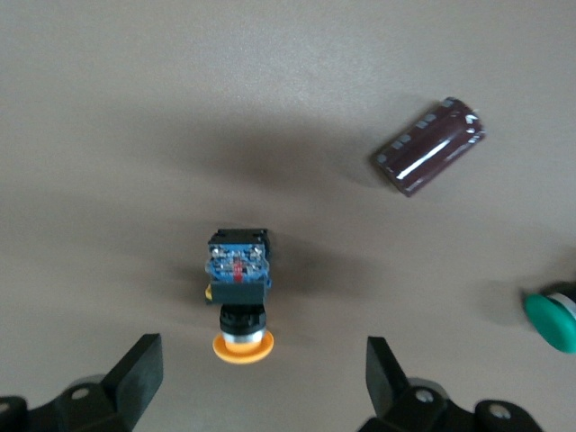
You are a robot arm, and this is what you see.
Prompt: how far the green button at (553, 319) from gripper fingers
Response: 181 mm

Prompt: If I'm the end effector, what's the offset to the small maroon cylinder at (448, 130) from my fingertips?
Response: right 94 mm, then up 102 mm, then forward 28 mm

